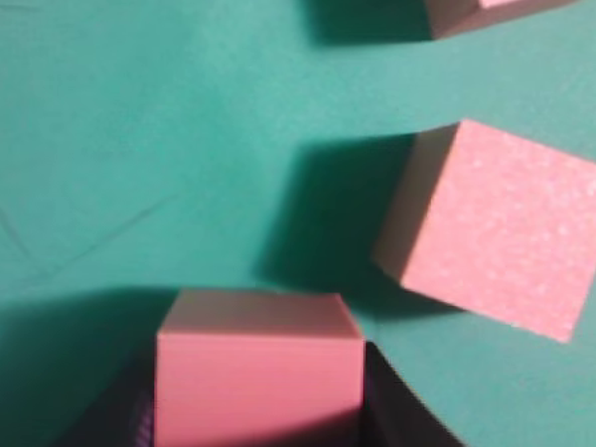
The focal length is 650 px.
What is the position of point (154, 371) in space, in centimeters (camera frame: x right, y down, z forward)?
(-2.2, 2.3, 10.2)

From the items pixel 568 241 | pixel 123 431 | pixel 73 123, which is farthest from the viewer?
pixel 73 123

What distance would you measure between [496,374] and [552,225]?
4.6 centimetres

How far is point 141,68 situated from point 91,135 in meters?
0.018

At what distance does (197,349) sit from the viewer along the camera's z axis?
3.73 inches

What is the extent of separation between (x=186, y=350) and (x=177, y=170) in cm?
5.2

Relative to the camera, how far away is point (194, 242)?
0.139m

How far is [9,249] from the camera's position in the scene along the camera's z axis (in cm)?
13.6

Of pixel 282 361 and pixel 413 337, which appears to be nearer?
pixel 282 361

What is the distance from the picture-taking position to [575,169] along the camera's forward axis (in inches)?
4.40

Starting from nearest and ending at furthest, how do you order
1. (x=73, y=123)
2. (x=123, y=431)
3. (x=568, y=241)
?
(x=123, y=431) < (x=568, y=241) < (x=73, y=123)

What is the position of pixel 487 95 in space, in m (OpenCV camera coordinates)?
(0.040, -0.027, 0.141)

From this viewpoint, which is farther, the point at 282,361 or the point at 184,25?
the point at 184,25

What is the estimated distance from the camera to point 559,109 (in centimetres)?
14.2

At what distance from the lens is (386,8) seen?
13.7 centimetres

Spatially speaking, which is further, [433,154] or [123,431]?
[433,154]

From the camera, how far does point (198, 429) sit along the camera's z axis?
95 mm

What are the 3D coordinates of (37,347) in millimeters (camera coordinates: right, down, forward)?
(-55, 26, 138)

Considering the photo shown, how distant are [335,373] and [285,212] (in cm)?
5.0

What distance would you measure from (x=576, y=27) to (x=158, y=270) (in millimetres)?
102

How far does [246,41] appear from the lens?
0.136m

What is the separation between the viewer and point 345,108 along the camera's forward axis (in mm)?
139
